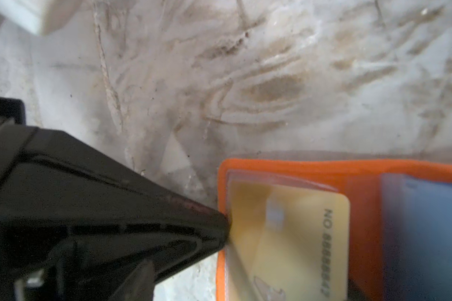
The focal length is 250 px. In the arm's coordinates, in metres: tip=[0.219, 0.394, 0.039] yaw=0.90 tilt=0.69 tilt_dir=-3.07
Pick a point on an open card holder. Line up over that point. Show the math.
Open card holder: pixel (363, 239)
Spot straight below the gripper: (243, 266)
Error right in the picture ≈ 0.044 m
Error up in the picture ≈ 0.016 m
Picture right, in the arm's axes = (cos(yaw), sin(yaw)) = (cos(0.90), sin(0.90)) = (0.622, 0.783)
Picture up, in the arm's axes = (-sin(yaw), cos(yaw)) = (-0.783, 0.622)
Move = error right × picture right + error up × picture up = 0.044 × (0.622, 0.783) + 0.016 × (-0.783, 0.622) = (0.015, 0.044) m
New position = tip + move = (0.219, 0.394) + (0.015, 0.044) = (0.234, 0.438) m
Distance to move = √(0.015² + 0.044²) = 0.046 m
Lined up to begin with (within 0.02 m)? 0.046 ≥ 0.02, so no
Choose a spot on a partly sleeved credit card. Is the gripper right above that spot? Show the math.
Partly sleeved credit card: pixel (293, 250)
Spot straight below the gripper: (243, 266)
Error right in the picture ≈ 0.022 m
Error up in the picture ≈ 0.012 m
Picture right, in the arm's axes = (cos(yaw), sin(yaw)) = (cos(0.90), sin(0.90)) = (0.622, 0.783)
Picture up, in the arm's axes = (-sin(yaw), cos(yaw)) = (-0.783, 0.622)
Move = error right × picture right + error up × picture up = 0.022 × (0.622, 0.783) + 0.012 × (-0.783, 0.622) = (0.004, 0.025) m
New position = tip + move = (0.219, 0.394) + (0.004, 0.025) = (0.223, 0.419) m
Distance to move = √(0.004² + 0.025²) = 0.025 m
Lined up (within 0.02 m)? 0.025 ≥ 0.02, so no
